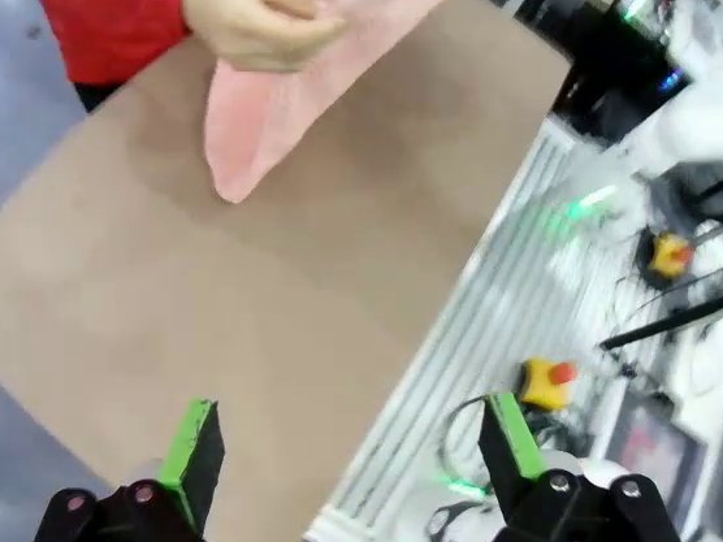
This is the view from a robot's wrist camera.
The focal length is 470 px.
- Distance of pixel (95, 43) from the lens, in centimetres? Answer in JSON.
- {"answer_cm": 63.2}
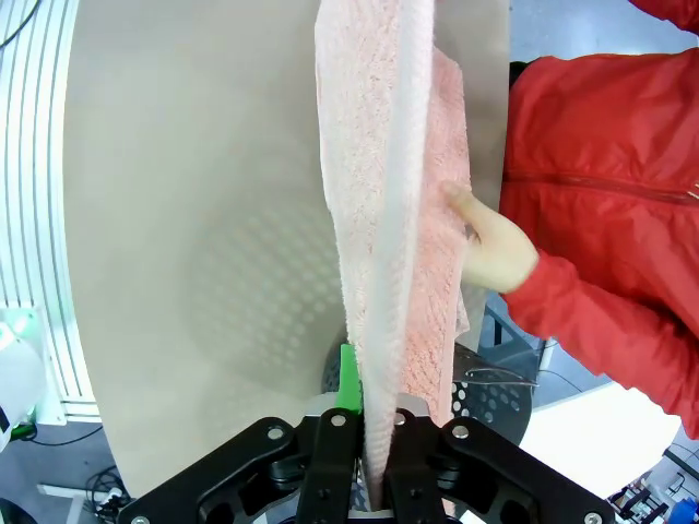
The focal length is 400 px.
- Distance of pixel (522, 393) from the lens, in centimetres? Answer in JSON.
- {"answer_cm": 43.2}
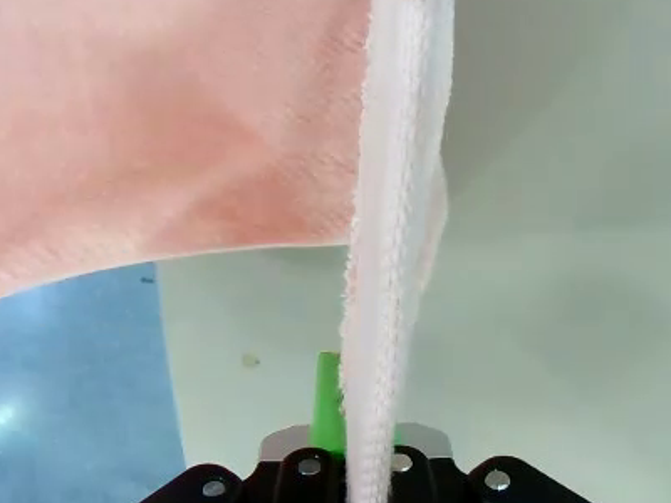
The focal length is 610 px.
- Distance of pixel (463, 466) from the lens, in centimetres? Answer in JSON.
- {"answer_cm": 57.2}
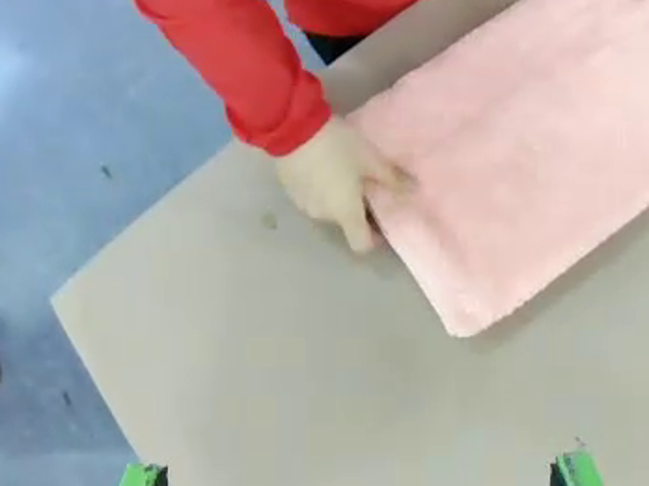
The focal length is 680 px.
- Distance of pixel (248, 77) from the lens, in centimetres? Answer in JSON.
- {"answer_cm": 54.3}
